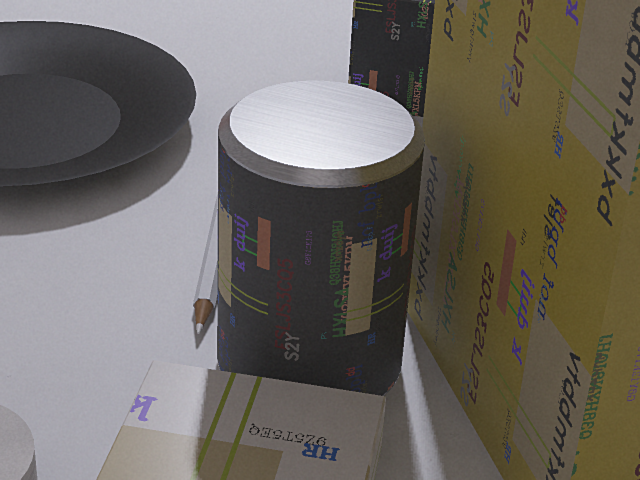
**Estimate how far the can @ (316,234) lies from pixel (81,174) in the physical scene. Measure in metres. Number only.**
0.195

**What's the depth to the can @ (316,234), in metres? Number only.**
0.453

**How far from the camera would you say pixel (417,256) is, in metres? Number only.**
0.542

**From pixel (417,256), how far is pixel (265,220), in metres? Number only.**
0.105

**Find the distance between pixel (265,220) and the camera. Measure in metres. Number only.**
0.456

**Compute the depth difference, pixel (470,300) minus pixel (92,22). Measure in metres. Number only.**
-0.305

